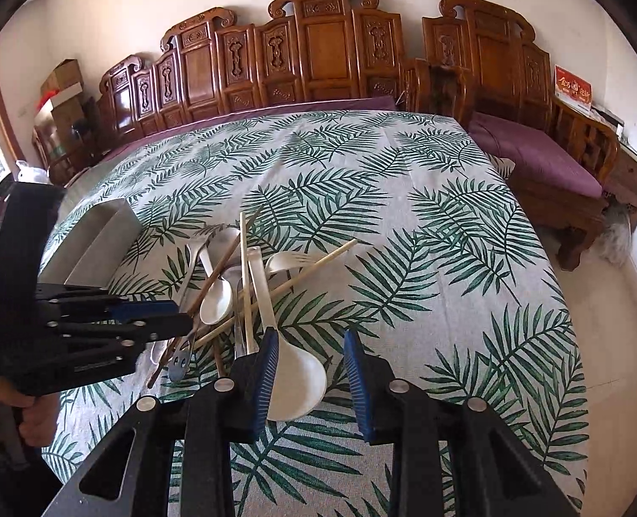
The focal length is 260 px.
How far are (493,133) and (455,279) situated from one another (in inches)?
29.85

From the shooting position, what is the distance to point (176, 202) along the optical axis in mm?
349

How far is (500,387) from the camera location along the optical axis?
138mm

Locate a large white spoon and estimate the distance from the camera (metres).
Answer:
(302,380), 0.151 metres

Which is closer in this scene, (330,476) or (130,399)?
(330,476)

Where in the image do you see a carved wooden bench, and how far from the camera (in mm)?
(313, 49), 939 mm

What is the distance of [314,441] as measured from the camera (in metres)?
0.136

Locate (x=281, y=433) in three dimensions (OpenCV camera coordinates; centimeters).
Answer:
(-2.4, 11.3, 14.0)

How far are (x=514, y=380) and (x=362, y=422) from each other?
0.153m

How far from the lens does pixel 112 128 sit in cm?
131.2

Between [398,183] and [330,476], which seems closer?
[330,476]

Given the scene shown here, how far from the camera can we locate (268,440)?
138mm

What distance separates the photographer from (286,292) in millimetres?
220

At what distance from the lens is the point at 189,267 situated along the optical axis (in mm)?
244

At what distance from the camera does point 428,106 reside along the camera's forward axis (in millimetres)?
576

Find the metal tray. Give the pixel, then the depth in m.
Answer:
(96, 240), 0.233 m

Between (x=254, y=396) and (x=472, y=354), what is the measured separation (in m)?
0.164

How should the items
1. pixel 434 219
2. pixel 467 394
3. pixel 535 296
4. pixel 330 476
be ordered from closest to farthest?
pixel 330 476 → pixel 467 394 → pixel 535 296 → pixel 434 219

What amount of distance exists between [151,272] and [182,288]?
0.067 m

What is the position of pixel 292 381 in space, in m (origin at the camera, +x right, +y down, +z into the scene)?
(-0.016, 0.077, 0.152)
